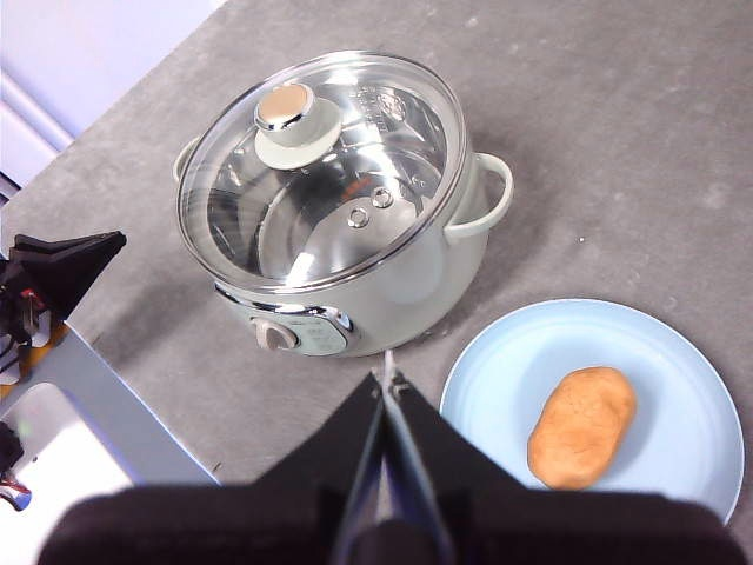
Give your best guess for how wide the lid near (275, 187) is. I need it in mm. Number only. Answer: 233
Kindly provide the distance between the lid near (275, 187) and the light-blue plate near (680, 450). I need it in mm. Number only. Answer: 391
